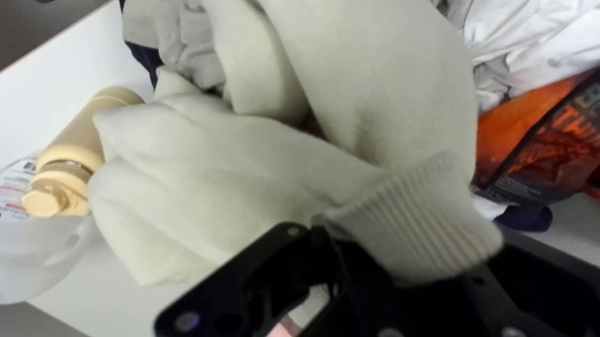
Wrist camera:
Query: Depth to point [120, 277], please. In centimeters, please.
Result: 86.2 centimetres
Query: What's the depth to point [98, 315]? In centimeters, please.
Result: 94.2 centimetres
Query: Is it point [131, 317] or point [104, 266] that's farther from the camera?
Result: point [131, 317]
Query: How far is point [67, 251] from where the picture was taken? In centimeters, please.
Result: 57.5 centimetres
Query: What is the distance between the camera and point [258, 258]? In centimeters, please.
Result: 10.4 centimetres
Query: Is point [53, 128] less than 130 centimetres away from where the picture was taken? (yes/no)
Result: yes
